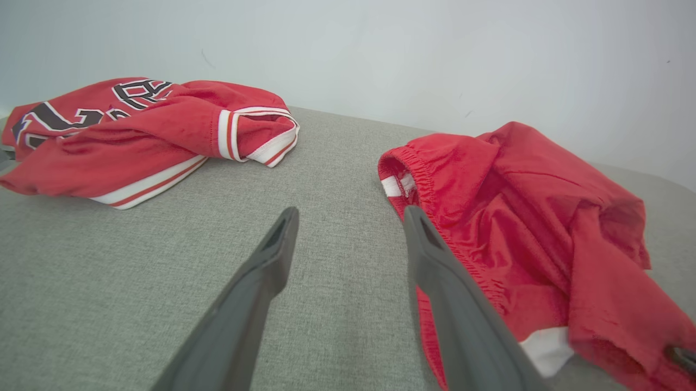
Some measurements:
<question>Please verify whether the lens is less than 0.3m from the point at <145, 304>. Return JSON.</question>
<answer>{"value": true}</answer>
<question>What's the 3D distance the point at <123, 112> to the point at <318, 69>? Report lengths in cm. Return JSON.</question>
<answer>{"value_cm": 41.3}</answer>
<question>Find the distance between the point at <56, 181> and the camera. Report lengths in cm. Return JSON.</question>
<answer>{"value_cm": 18.1}</answer>
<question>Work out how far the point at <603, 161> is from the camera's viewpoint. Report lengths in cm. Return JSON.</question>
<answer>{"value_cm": 64.4}</answer>
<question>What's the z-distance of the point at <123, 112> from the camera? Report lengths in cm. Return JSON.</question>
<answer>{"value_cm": 23.4}</answer>
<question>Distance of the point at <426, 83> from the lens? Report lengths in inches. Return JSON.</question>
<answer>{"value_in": 22.4}</answer>
